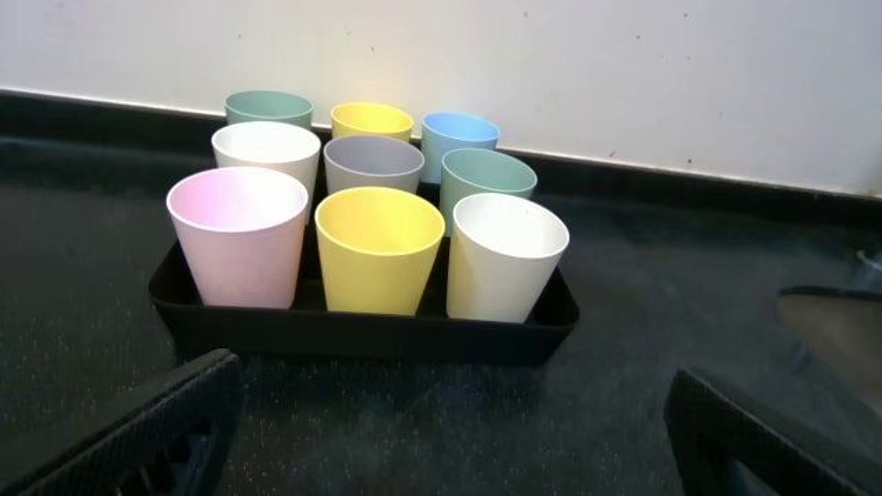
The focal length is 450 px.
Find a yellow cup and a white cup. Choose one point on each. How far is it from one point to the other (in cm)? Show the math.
Yellow cup: at (378, 222), depth ≈ 29.1 cm
White cup: at (510, 240), depth ≈ 30.6 cm
Gap across the image ≈ 8.9 cm
Depth gap = 30.6 - 29.1 = 1.5 cm
Distance = √(gap across the image² + depth gap²) = √(8.9² + 1.5²) = 9.0 cm
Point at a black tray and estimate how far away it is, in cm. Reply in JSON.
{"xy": [305, 329], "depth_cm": 26.4}
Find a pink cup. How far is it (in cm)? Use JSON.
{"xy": [237, 205], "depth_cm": 28.5}
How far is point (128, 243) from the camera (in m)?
0.341
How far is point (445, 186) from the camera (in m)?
0.345
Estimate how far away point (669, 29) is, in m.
0.440
